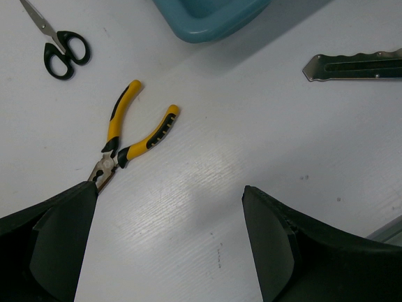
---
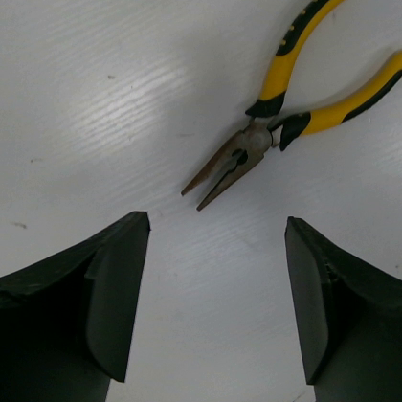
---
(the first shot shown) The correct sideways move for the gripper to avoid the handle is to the right.
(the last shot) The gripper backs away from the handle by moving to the left.
